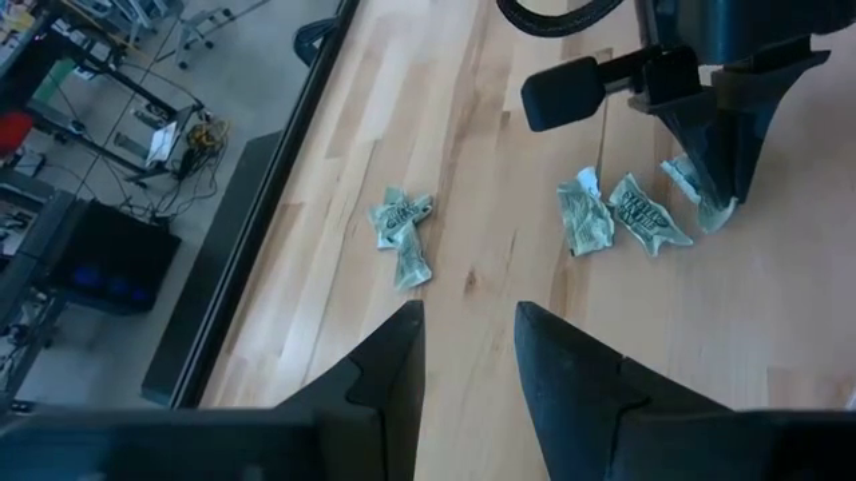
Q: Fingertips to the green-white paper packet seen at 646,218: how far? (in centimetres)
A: about 19.2 cm
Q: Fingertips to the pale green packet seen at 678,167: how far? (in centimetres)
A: about 21.8 cm
